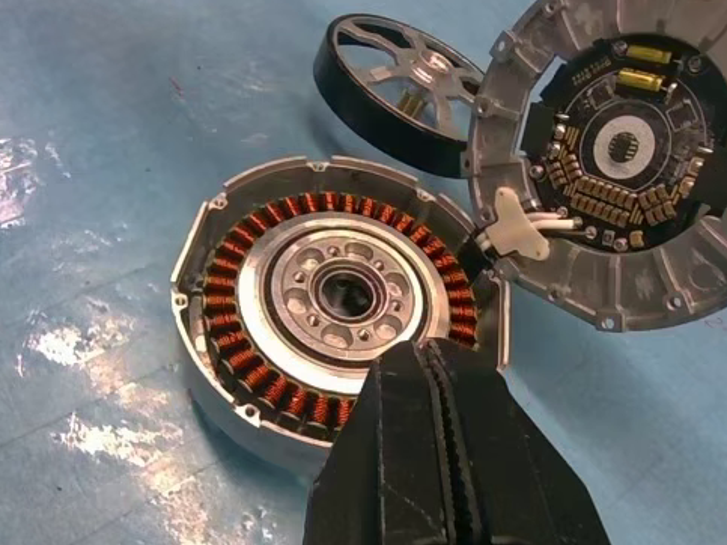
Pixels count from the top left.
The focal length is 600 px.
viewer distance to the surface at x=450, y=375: 8.3 centimeters
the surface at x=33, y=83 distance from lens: 22.7 centimeters
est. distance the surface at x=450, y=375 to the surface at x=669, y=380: 16.2 centimeters
